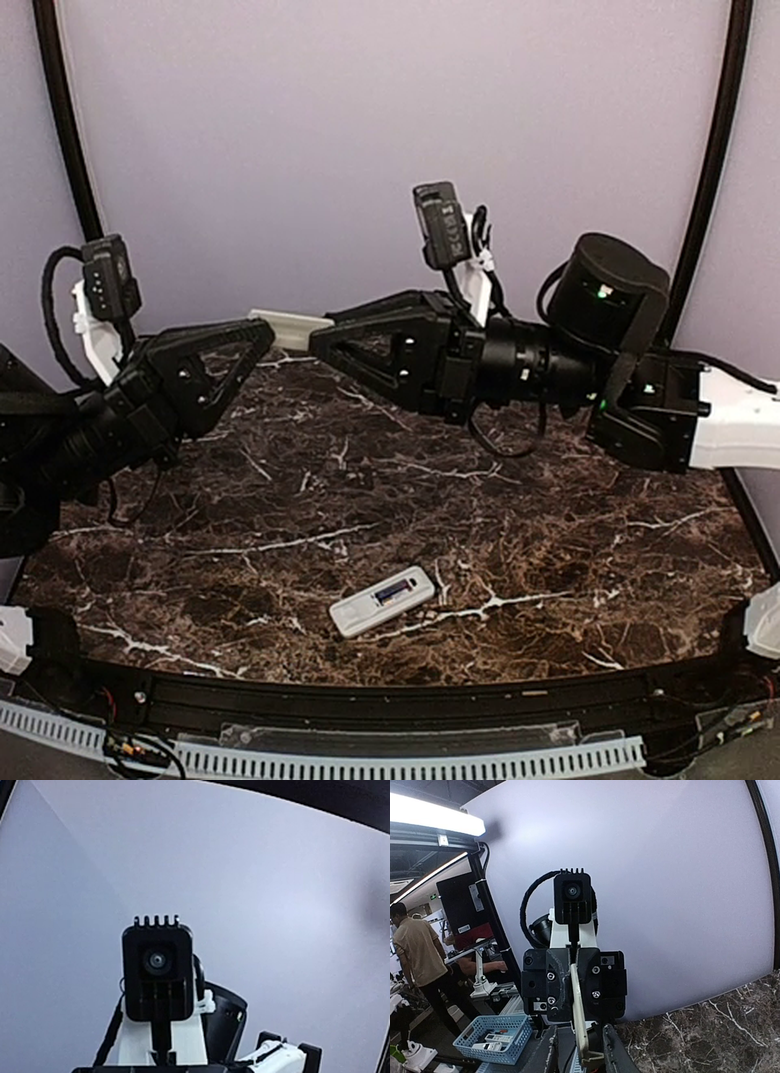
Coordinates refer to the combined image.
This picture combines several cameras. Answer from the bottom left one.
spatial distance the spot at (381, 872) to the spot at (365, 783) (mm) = 2118
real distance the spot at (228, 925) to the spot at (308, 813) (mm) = 307
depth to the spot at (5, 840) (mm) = 894
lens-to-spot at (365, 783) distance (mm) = 2529
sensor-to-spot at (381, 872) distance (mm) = 791
